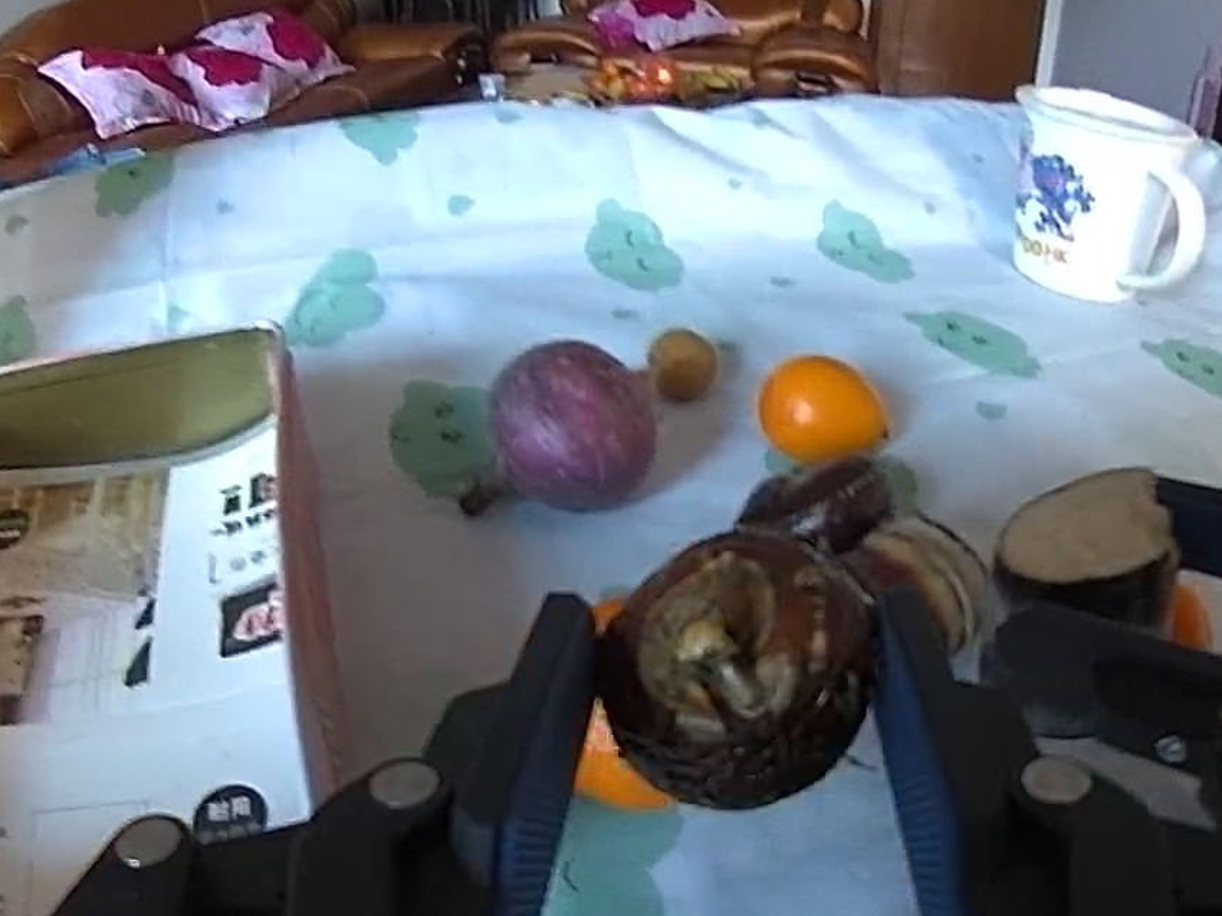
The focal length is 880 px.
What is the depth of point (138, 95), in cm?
184.1
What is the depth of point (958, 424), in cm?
31.1
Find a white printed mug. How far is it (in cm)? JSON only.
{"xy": [1103, 167], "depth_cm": 39.1}
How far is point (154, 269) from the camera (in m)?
0.34
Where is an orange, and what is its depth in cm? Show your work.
Pixel: (815, 407)
Edges: (760, 420), (877, 395)
Size in pixels = √((877 - 760)² + (420 - 395)²) = 120 px
Actual size ≈ 3.8 cm
Distance from the camera = focal length × actual size / size in pixels = 880 × 3.8 / 120 = 27.9 cm
